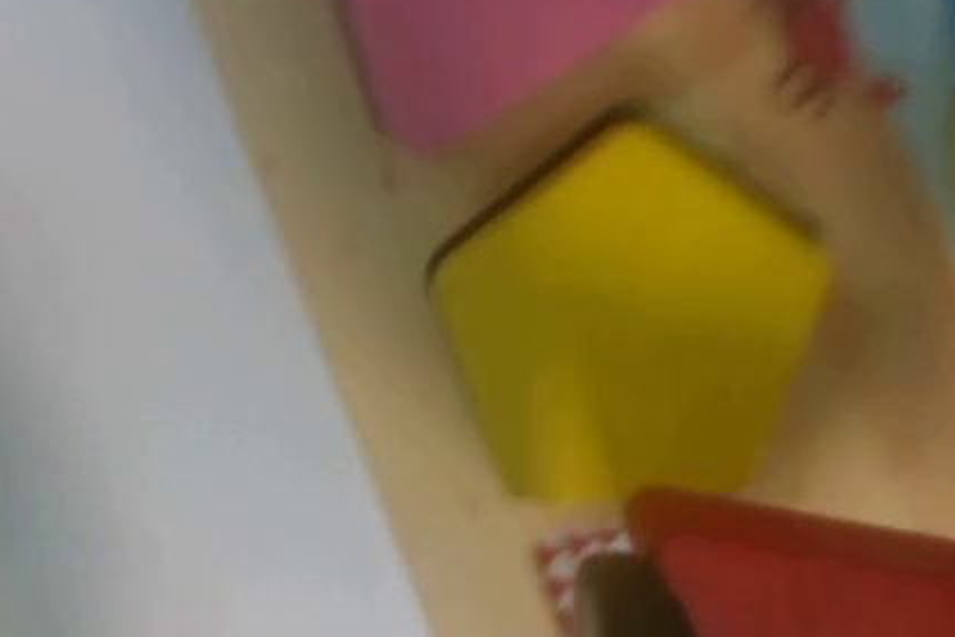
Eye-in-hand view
To get the yellow pentagon more centred, should the arm rotate the camera a bit right?
=> yes
If something struck the yellow pentagon on its left as seen in the photo, would the yellow pentagon move toward the edge or the middle of the frame?
=> the edge
